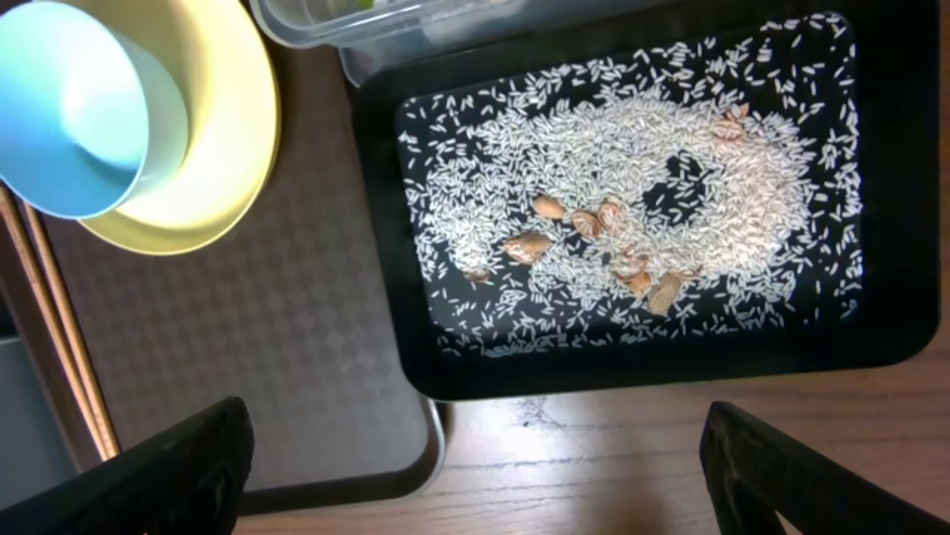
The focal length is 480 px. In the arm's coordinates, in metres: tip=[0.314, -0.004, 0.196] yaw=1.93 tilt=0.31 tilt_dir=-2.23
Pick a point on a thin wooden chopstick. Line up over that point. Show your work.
Thin wooden chopstick: at (54, 280)
Where the gripper would land: (526, 268)
Gap right in the image: about -0.348 m
Gap up in the image: about -0.022 m
Image right, in the arm's axes = (cos(yaw), sin(yaw)) = (cos(1.93), sin(1.93)) = (-0.352, 0.936)
Image up, in the arm's axes = (-sin(yaw), cos(yaw)) = (-0.936, -0.352)
Move = gap right * image right + gap up * image up = -0.348 * (-0.352, 0.936) + (-0.022) * (-0.936, -0.352) = (0.143, -0.318) m
New position = tip + move = (0.314, -0.004) + (0.143, -0.318) = (0.457, -0.322) m
Distance to move = sqrt(0.143^2 + (-0.318)^2) = 0.349 m
Lined up to begin with (within 0.02 m)? 0.349 >= 0.02, so no
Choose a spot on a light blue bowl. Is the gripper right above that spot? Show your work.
Light blue bowl: at (80, 155)
Where the gripper would land: (526, 268)
Gap right in the image: about -0.300 m
Gap up in the image: about 0.068 m
Image right, in the arm's axes = (cos(yaw), sin(yaw)) = (cos(1.93), sin(1.93)) = (-0.352, 0.936)
Image up, in the arm's axes = (-sin(yaw), cos(yaw)) = (-0.936, -0.352)
Move = gap right * image right + gap up * image up = -0.300 * (-0.352, 0.936) + 0.068 * (-0.936, -0.352) = (0.042, -0.305) m
New position = tip + move = (0.314, -0.004) + (0.042, -0.305) = (0.356, -0.309) m
Distance to move = sqrt(0.042^2 + (-0.305)^2) = 0.308 m
Lined up (within 0.02 m)? 0.308 >= 0.02, so no
